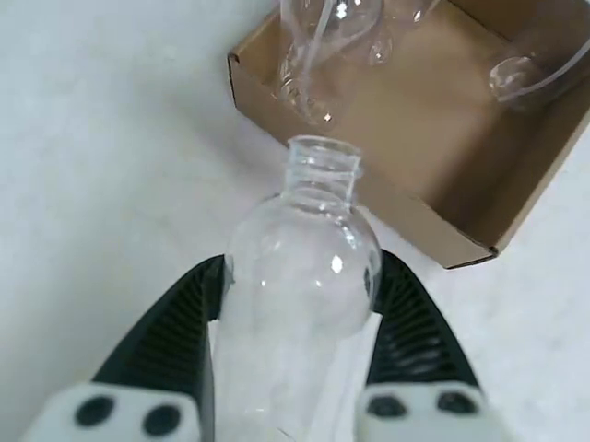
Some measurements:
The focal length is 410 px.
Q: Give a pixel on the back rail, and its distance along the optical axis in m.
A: not in the image
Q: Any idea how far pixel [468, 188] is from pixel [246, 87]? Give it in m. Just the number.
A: 0.153
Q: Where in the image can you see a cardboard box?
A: [416, 230]
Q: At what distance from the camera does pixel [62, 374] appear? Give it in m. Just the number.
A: 0.213
